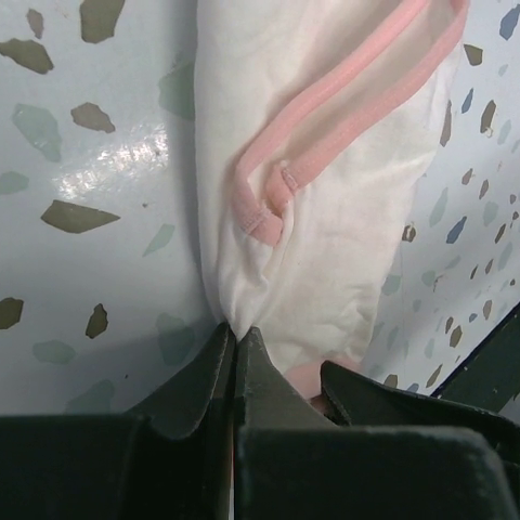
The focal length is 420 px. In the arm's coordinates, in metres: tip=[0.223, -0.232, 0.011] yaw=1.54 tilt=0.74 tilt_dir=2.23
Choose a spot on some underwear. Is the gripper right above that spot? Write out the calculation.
Underwear: at (341, 216)
Spot straight below the gripper: (230, 326)
Error right in the picture: about 0.040 m
Error up in the picture: about 0.037 m
Picture right, in the arm's axes = (cos(yaw), sin(yaw)) = (cos(1.54), sin(1.54)) = (0.031, 1.000)
Picture up, in the arm's axes = (-sin(yaw), cos(yaw)) = (-1.000, 0.031)
Move = error right * picture right + error up * picture up = 0.040 * (0.031, 1.000) + 0.037 * (-1.000, 0.031) = (-0.036, 0.041) m
Goal = tip + move = (0.223, -0.232) + (-0.036, 0.041) = (0.187, -0.191) m
Distance to move = sqrt((-0.036)^2 + 0.041^2) = 0.055 m
Lined up (within 0.02 m)? 0.055 >= 0.02, so no
